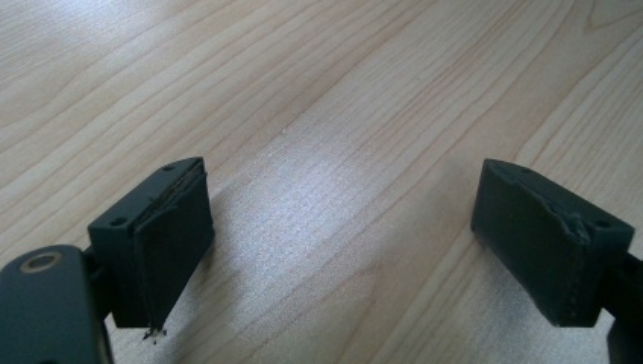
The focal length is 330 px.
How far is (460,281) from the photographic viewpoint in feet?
0.319

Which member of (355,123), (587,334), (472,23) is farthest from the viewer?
(472,23)

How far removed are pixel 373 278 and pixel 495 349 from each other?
0.038 meters

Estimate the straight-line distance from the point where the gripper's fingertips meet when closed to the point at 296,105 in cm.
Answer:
3.7

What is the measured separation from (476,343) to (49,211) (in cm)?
13.4

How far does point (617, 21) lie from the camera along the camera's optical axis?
5.62 inches

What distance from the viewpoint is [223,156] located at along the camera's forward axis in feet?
0.369

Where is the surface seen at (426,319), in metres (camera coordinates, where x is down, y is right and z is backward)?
(0.039, 0.030, -0.093)

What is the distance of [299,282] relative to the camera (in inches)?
3.79

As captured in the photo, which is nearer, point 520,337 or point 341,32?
point 520,337

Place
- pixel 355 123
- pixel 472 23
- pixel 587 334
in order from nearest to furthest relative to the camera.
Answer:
1. pixel 587 334
2. pixel 355 123
3. pixel 472 23

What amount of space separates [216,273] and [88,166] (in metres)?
0.059

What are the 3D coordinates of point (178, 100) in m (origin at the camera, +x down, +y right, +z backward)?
(-0.030, -0.053, -0.121)

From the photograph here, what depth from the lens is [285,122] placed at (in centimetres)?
11.9

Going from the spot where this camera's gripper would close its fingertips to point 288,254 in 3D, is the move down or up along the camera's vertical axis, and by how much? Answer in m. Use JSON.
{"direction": "down", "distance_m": 0.020}

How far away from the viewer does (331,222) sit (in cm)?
10.4

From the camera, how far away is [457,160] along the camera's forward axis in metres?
0.114

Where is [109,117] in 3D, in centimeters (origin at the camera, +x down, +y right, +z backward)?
(-2.3, -7.6, -11.8)

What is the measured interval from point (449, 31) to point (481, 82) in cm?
2.9

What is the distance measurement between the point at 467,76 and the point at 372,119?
0.146ft

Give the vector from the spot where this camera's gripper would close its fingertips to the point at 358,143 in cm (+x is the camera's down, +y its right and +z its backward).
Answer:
(-1.6, 0.3, -0.4)

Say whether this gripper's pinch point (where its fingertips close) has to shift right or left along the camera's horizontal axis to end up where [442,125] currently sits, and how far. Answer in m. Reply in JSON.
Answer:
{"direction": "right", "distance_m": 0.034}

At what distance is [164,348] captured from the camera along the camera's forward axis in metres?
0.088

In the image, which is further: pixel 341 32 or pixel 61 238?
pixel 341 32

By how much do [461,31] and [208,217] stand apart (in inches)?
5.04

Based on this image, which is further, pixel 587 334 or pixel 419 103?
pixel 419 103

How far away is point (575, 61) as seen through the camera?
133 mm
